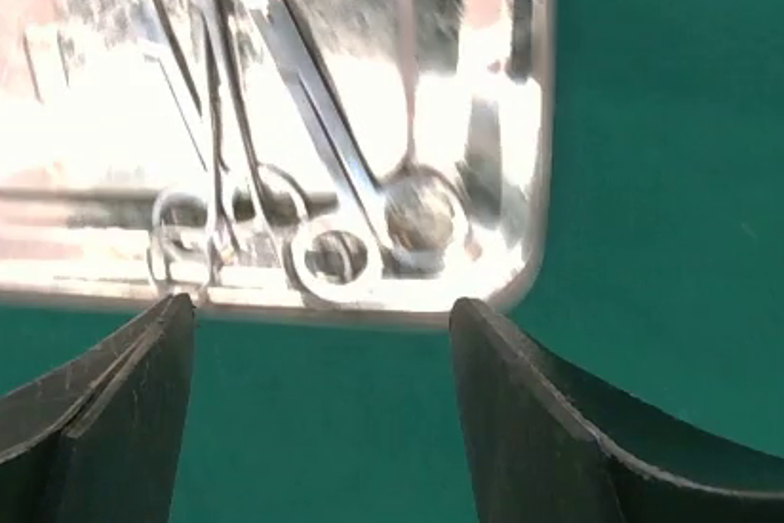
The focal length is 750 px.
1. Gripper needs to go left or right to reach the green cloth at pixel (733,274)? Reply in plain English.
Should be right.
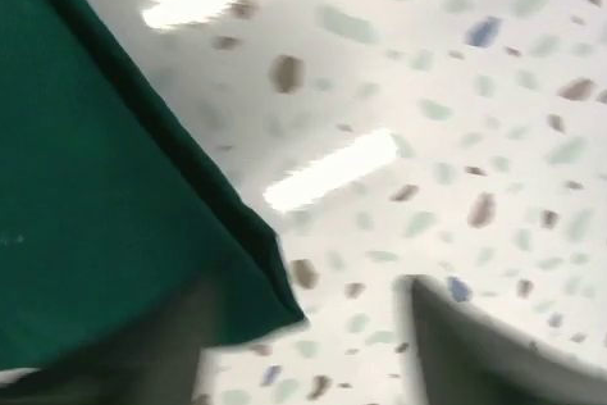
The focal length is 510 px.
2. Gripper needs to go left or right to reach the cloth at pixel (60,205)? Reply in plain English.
Should be left.
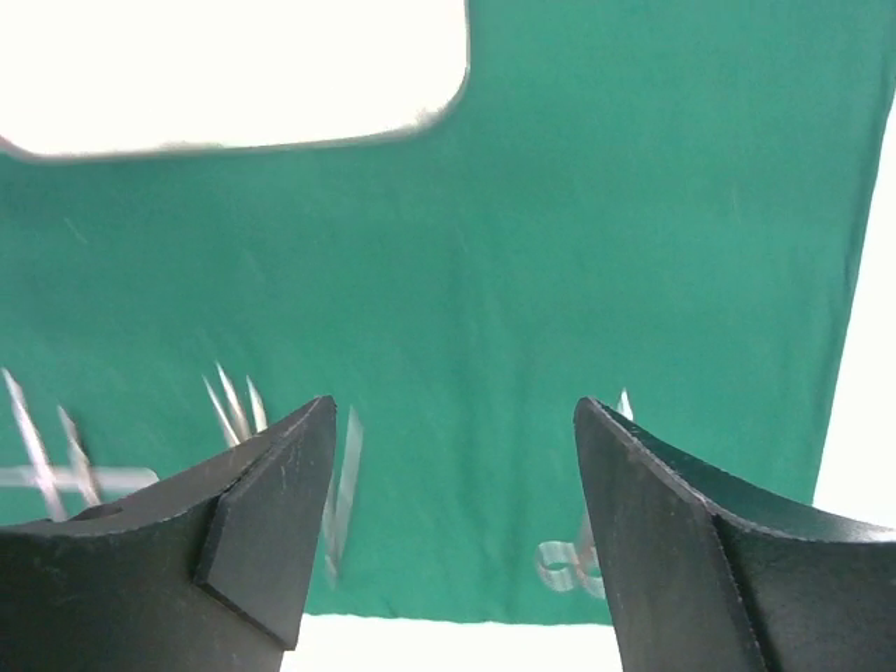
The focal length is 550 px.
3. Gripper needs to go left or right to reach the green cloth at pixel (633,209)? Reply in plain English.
Should be right.
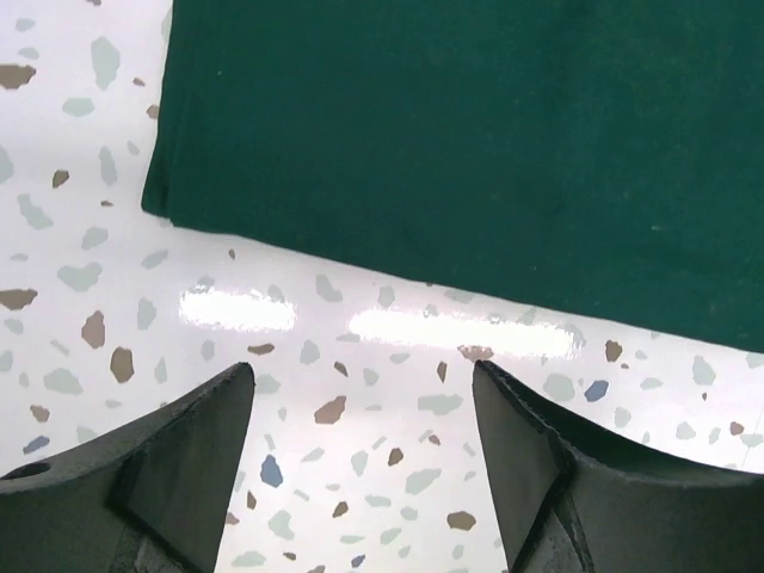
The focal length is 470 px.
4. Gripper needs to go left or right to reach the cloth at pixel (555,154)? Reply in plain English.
Should be right.
